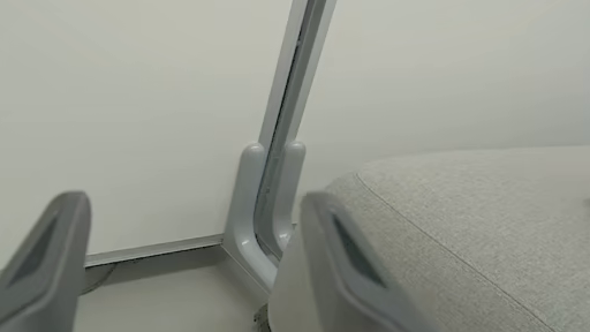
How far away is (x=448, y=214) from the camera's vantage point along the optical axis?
53.4cm

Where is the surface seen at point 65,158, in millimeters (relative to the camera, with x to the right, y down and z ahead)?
(-284, -10, 669)

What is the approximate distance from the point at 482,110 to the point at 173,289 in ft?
2.186

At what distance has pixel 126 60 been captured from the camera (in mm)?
658

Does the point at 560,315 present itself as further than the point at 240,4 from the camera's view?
No

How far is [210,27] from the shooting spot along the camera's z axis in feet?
2.319

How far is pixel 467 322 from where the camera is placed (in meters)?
0.460

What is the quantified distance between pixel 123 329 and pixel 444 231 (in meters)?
0.473

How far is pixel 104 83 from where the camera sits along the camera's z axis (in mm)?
656

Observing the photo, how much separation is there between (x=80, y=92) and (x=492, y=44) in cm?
72.1

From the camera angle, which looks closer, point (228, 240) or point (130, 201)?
point (130, 201)

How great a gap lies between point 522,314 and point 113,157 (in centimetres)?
50.0

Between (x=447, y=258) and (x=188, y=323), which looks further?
(x=188, y=323)

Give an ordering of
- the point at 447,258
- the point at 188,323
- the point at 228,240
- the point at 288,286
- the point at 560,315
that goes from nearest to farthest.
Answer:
1. the point at 560,315
2. the point at 447,258
3. the point at 288,286
4. the point at 188,323
5. the point at 228,240

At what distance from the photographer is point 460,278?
0.479 m

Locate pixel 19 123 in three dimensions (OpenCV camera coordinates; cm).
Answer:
(-31.8, -4.9, 61.5)

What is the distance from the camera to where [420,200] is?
55.6 centimetres

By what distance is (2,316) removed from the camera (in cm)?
7.1

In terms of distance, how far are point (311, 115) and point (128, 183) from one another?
0.305 metres

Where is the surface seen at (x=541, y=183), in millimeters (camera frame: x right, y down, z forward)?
(247, 18, 609)

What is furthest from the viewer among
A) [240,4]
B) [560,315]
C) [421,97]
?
[421,97]

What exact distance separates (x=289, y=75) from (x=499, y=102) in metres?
0.497

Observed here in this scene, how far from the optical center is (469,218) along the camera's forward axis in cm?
52.9
